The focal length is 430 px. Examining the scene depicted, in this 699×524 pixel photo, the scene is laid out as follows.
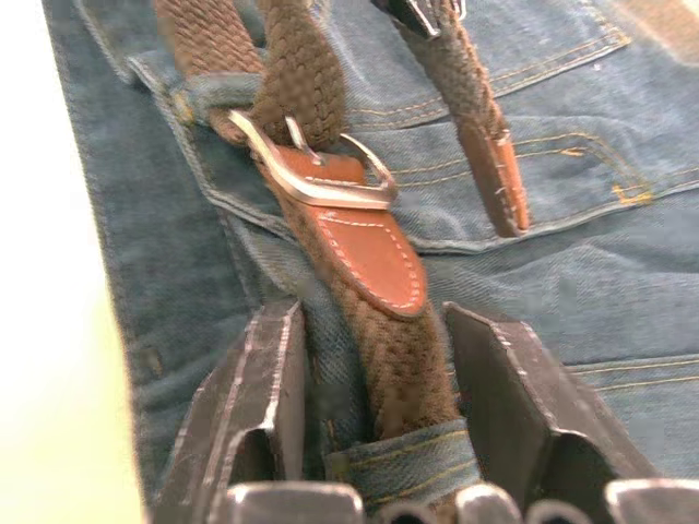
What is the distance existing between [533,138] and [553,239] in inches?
2.03

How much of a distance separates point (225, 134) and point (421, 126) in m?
0.087

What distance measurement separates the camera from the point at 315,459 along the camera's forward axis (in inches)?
3.74

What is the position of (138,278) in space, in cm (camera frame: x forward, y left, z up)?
(12.9, 6.4, -0.6)

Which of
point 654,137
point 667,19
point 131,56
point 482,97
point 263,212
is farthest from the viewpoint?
point 667,19

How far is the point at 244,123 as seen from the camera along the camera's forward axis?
0.403 feet

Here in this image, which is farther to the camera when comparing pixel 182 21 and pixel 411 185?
pixel 411 185

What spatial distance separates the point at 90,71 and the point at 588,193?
20.6 centimetres

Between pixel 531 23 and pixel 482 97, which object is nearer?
pixel 482 97

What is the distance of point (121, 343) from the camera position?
0.123 m

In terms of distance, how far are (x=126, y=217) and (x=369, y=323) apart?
0.302 ft

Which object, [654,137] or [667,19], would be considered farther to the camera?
[667,19]

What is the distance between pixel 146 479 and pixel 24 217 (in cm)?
9.6

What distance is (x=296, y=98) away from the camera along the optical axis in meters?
0.124

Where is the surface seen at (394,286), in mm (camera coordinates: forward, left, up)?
(105, -11, -7)

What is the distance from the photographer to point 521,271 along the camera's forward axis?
159 millimetres

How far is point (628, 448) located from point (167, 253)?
0.126 metres

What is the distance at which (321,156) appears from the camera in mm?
126

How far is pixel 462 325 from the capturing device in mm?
88

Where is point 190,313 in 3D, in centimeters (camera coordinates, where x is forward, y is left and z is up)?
(12.5, 4.7, -1.6)

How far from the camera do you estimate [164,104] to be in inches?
5.77

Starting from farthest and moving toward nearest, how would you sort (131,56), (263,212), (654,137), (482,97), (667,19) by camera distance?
1. (667,19)
2. (654,137)
3. (131,56)
4. (263,212)
5. (482,97)

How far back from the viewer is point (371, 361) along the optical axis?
0.098m
